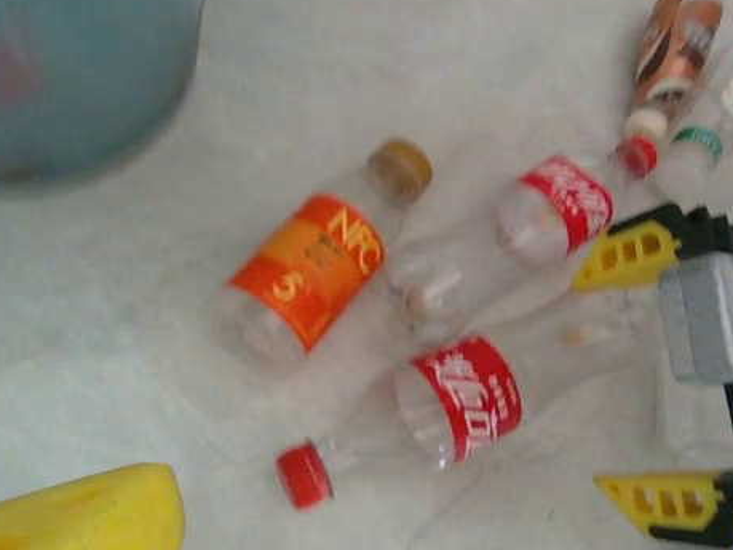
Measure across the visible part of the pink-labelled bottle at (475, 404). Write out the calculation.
Physical span ≈ 5.7 cm
Edge pixels: (446, 346), (494, 442)
Span in the image = √((494 − 446)² + (442 − 346)²) = 107 px
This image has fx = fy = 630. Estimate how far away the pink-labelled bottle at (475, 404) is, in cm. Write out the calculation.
Depth = focal length × physical span ÷ span in the image = 630 × 5.7 ÷ 107 = 33.6 cm
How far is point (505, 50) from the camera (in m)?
0.513
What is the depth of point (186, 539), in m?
0.310
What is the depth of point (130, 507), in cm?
8.0
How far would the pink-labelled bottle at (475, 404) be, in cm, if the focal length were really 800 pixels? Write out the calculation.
Depth = focal length × physical span ÷ span in the image = 800 × 5.7 ÷ 107 = 42.6 cm
